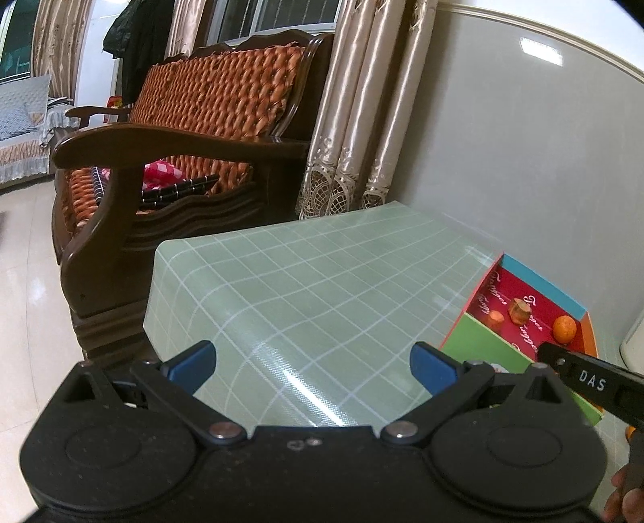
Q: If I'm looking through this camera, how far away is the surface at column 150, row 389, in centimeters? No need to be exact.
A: About 7 cm.
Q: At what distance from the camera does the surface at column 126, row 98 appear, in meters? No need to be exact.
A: About 1.46 m.
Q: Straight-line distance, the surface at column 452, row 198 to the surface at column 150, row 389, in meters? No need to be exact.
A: About 0.68 m.
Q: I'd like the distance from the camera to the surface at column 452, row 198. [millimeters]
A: About 614 mm.
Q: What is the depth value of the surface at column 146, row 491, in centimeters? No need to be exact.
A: About 4 cm.
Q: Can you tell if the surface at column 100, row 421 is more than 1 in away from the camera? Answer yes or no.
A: Yes.
